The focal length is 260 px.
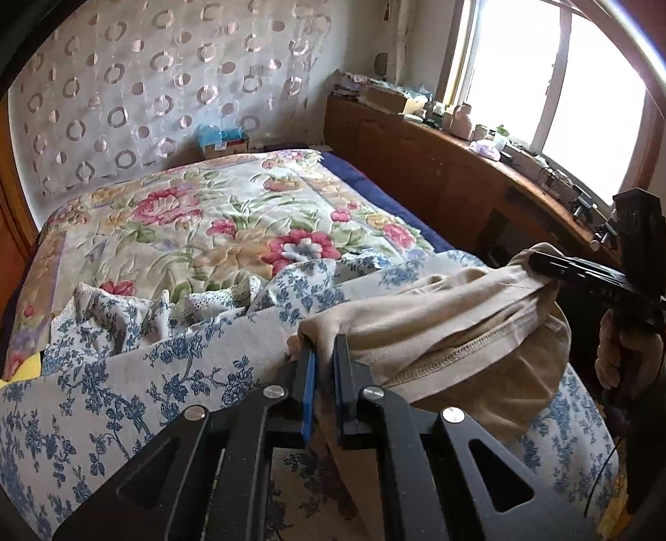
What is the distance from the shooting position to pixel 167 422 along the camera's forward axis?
12.6 centimetres

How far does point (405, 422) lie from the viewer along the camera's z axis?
0.06 meters

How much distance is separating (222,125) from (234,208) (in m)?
1.14

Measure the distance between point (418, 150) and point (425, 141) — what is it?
0.236ft

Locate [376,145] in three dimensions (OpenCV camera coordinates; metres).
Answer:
(0.290, -0.833, 1.564)

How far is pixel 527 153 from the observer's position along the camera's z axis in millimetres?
1082

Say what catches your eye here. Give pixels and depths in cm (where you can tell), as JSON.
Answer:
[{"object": "brown wooden window ledge", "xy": [516, 177]}, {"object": "bed", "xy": [173, 233], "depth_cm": 64.3}, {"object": "garment", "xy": [450, 316], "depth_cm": 14.1}]

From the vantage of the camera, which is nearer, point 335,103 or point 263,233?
point 263,233

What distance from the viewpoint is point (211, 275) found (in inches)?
21.73

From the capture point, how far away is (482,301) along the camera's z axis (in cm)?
15.0

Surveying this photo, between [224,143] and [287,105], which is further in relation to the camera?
[287,105]

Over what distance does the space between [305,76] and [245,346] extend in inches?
78.49

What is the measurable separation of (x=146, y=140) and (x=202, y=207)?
1.09 m

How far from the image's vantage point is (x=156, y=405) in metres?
0.13

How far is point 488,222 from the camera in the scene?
1.14m

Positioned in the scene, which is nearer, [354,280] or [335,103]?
[354,280]

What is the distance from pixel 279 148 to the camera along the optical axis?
5.630 feet

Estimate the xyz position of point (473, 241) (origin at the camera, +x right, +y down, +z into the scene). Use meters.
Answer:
(0.760, -0.162, 1.256)
